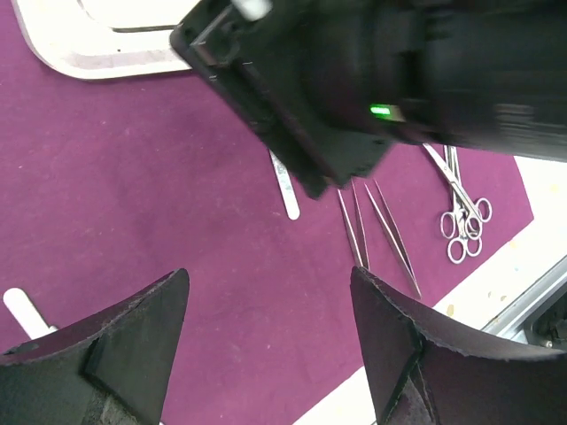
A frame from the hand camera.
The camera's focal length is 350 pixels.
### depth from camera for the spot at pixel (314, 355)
30.7 centimeters

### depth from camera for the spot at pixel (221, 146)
27.7 centimeters

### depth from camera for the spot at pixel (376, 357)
10.9 centimeters

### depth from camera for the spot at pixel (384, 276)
33.9 centimeters

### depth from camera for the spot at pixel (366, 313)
12.3 centimeters

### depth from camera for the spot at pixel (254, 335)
28.5 centimeters

